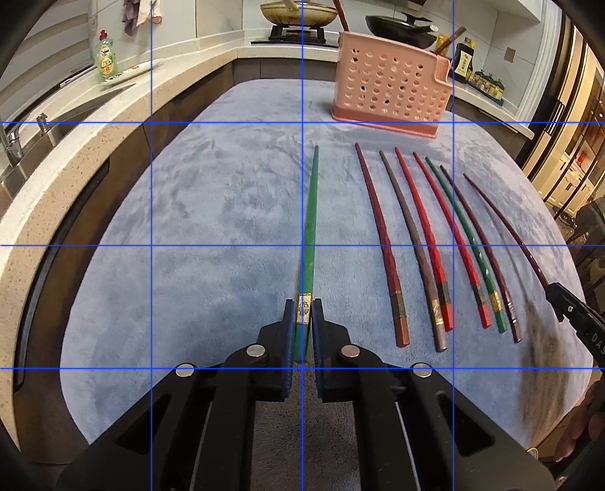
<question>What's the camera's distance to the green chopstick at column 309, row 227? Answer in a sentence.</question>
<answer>From the lens, the green chopstick at column 309, row 227 is about 184 mm away.</answer>
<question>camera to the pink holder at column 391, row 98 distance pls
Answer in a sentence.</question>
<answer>From the lens, the pink holder at column 391, row 98 is about 272 mm away.</answer>
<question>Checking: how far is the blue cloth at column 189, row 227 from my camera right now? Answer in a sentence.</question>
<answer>From the lens, the blue cloth at column 189, row 227 is about 181 mm away.</answer>
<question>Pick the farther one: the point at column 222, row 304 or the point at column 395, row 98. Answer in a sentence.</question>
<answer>Of the point at column 222, row 304 and the point at column 395, row 98, the camera is farther from the point at column 395, row 98.</answer>
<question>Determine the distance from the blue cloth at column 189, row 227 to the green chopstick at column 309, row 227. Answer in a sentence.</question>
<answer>The straight-line distance between the blue cloth at column 189, row 227 and the green chopstick at column 309, row 227 is 101 mm.</answer>
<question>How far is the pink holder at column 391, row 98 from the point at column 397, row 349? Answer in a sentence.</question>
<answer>Measured point to point, the pink holder at column 391, row 98 and the point at column 397, row 349 are 322 mm apart.</answer>
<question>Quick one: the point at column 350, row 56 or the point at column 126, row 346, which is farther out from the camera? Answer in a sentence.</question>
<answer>Of the point at column 126, row 346 and the point at column 350, row 56, the camera is farther from the point at column 350, row 56.</answer>
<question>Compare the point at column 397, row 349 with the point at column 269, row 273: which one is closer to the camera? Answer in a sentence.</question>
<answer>Comparing the point at column 397, row 349 and the point at column 269, row 273, the smaller distance from the camera belongs to the point at column 397, row 349.</answer>
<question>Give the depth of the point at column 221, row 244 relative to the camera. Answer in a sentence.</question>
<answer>Measured from the camera, the point at column 221, row 244 is 173 mm away.</answer>
